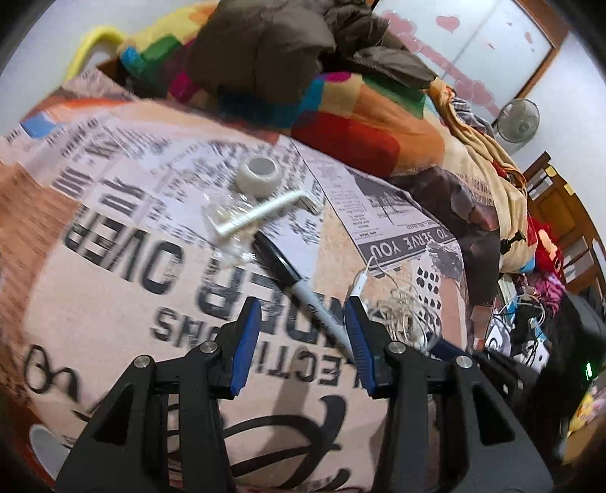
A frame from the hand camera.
Operator: how far away is the surface at (176, 132) from the surface at (287, 413)
Use inches.
Robot: In the real scene, the surface at (287, 413) and the surface at (176, 132) are separated by 11.5 inches, point to point.
Operator: Estimate depth: the surface at (287, 413). Use inches.
Robot: The surface at (287, 413) appears at a camera distance of 4.9 inches.
Operator: Estimate the distance from the camera to the surface at (413, 144). Use inches.
Robot: The depth of the surface at (413, 144) is 13.1 inches.
Operator: The surface at (422, 341) to the surface at (350, 88), how far, in inches?
Robot: The surface at (422, 341) and the surface at (350, 88) sit about 13.9 inches from each other.
Operator: Depth estimate for the surface at (176, 132), please. Use inches.
Robot: The depth of the surface at (176, 132) is 8.5 inches.
Operator: how far between the surface at (327, 432) and the surface at (218, 433)
Use inches.
Robot: Taking depth into account, the surface at (327, 432) and the surface at (218, 433) are 4.7 inches apart.
